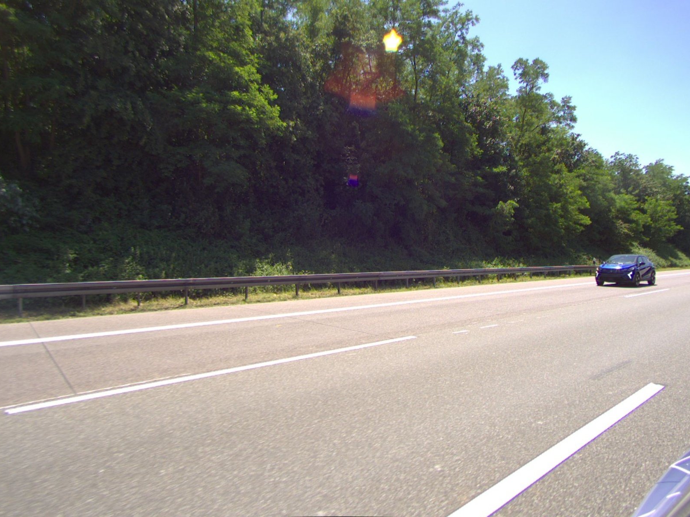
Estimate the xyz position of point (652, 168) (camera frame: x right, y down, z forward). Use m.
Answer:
(56.33, -15.94, 78.83)

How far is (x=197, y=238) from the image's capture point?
17.4 meters

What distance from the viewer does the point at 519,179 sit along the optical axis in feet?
113

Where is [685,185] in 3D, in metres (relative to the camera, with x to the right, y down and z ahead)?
(57.94, -12.00, 73.25)

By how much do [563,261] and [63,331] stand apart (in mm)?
35671

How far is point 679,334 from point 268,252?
47.6ft

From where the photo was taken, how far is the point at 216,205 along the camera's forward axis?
823 inches

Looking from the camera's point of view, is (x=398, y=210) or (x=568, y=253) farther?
(x=568, y=253)

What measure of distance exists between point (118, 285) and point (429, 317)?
811 centimetres

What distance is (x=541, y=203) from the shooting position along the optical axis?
35.5 m

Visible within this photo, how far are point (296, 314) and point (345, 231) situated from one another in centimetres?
1346

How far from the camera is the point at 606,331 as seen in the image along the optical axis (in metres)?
8.29

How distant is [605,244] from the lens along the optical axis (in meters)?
47.8

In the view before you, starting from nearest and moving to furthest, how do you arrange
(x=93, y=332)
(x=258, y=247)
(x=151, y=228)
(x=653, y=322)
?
(x=93, y=332)
(x=653, y=322)
(x=151, y=228)
(x=258, y=247)

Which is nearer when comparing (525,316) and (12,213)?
(525,316)

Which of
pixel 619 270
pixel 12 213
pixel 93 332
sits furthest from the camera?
pixel 619 270

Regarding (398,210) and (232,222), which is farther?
(398,210)

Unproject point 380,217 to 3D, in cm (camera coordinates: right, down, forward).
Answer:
(202, -226, 2443)

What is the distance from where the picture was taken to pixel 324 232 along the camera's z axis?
22434 mm

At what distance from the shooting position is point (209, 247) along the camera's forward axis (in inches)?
672

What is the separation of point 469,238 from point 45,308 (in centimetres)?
2652

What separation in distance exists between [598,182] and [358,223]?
33.3 metres

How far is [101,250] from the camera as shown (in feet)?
47.4
